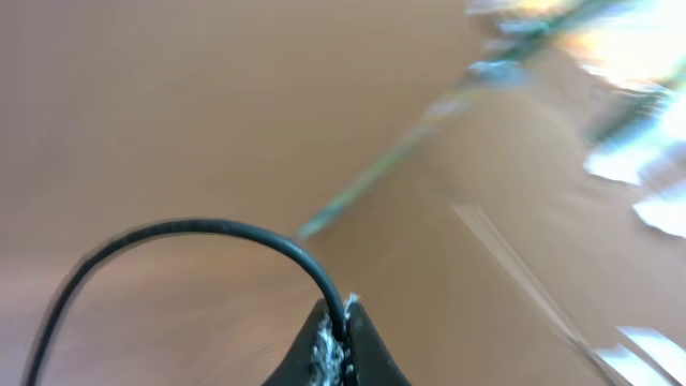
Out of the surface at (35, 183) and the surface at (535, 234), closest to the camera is the surface at (35, 183).
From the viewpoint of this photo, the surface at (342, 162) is 74 centimeters away.
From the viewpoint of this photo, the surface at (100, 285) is 55 centimeters away.
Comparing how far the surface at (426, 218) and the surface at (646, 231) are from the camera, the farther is the surface at (426, 218).
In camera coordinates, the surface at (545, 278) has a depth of 76 centimeters.
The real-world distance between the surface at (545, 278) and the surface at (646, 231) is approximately 21 centimeters.
